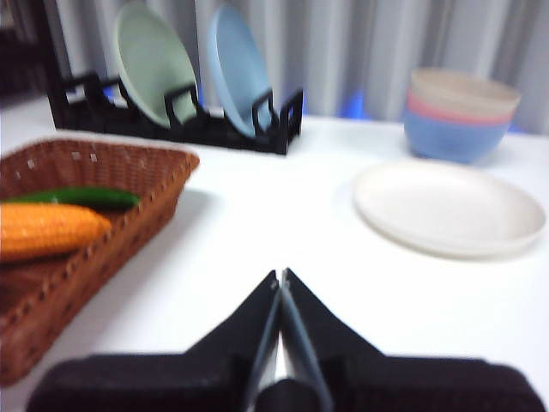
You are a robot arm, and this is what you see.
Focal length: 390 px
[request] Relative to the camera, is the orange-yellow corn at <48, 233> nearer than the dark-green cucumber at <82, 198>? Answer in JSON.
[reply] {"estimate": true}
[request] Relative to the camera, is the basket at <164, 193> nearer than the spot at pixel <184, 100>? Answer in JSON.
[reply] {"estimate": true}
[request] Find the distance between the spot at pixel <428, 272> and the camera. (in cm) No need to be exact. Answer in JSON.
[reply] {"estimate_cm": 35}
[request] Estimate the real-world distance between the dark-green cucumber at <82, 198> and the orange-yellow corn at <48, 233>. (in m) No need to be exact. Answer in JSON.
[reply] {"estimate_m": 0.07}
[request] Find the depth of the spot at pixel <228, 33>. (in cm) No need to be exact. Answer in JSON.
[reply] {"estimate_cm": 58}
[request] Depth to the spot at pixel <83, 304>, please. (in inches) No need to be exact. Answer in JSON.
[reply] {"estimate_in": 11}
